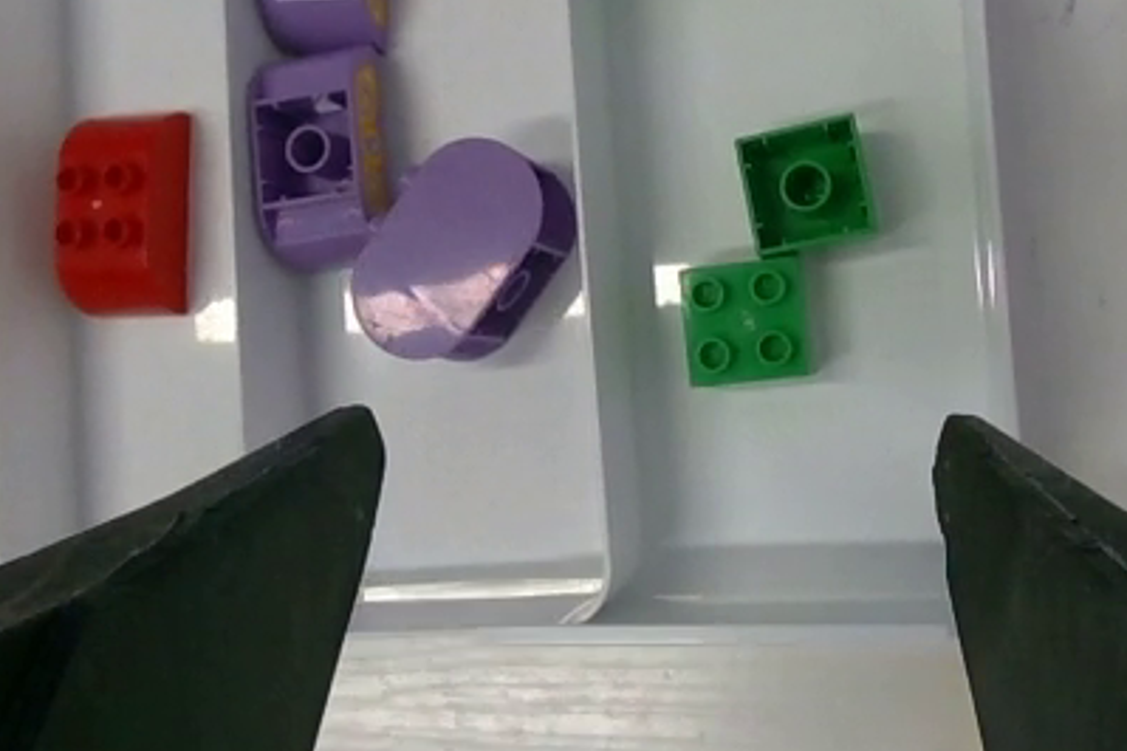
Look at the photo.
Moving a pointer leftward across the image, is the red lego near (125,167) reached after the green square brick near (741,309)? Yes
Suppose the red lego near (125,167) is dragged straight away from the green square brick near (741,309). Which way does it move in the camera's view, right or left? Left
